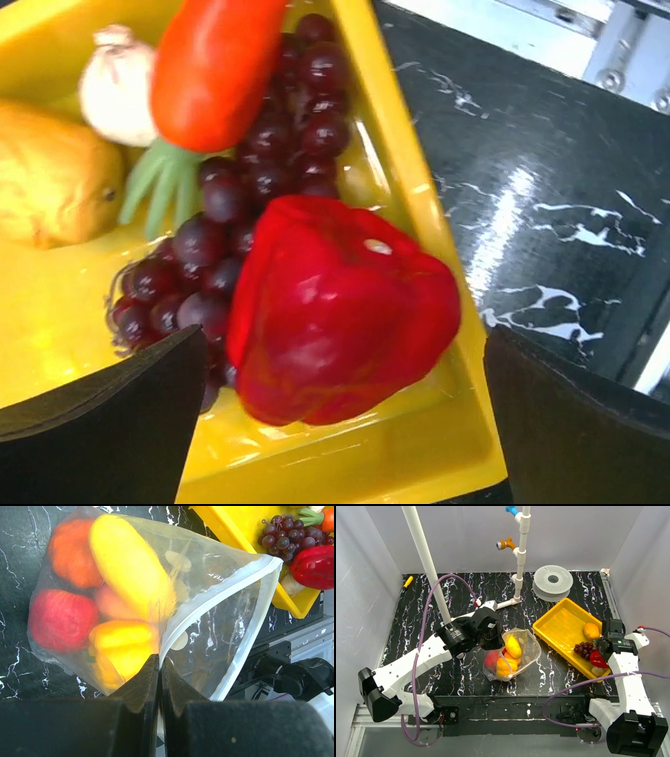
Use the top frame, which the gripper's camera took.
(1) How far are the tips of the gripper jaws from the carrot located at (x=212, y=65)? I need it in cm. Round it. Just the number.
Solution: 10
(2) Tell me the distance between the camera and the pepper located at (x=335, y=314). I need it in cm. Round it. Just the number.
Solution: 14
